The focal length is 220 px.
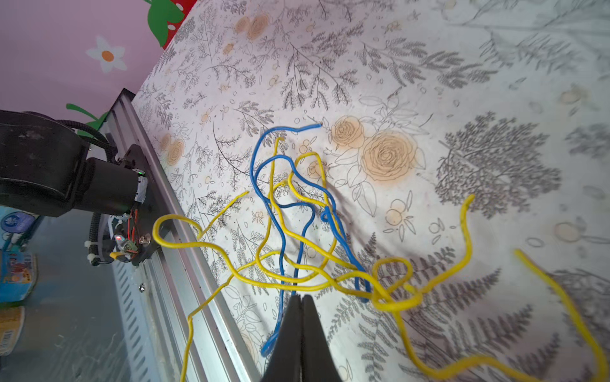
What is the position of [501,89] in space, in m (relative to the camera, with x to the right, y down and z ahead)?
(0.126, -0.061, 0.138)

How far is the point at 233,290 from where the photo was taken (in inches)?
7.72

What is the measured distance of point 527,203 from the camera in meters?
0.120

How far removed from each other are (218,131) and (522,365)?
1.013 ft

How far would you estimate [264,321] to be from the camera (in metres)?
0.174

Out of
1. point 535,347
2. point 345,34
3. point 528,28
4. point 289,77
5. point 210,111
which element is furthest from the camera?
point 210,111

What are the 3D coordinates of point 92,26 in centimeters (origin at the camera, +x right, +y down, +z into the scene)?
(-40.2, -29.1, 39.2)

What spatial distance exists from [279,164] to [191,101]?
214mm

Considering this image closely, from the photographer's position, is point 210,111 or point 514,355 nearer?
point 514,355

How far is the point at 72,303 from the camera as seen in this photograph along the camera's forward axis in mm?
319

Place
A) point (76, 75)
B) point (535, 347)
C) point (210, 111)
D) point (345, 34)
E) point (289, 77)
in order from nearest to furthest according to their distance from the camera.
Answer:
point (535, 347) → point (345, 34) → point (289, 77) → point (210, 111) → point (76, 75)

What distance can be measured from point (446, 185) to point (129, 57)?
0.620 metres

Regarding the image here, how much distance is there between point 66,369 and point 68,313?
7.3cm

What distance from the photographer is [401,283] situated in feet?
0.449

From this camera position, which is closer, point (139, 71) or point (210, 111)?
point (210, 111)

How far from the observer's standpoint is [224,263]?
0.688 feet

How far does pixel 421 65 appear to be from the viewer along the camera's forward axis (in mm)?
167

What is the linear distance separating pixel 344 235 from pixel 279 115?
0.449 ft

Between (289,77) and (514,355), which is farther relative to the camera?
(289,77)

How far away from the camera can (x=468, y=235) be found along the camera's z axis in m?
0.128

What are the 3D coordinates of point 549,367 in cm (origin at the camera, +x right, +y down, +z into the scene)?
(11.2, 7.6, 10.2)

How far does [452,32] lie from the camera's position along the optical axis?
163mm

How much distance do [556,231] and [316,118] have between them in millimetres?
170
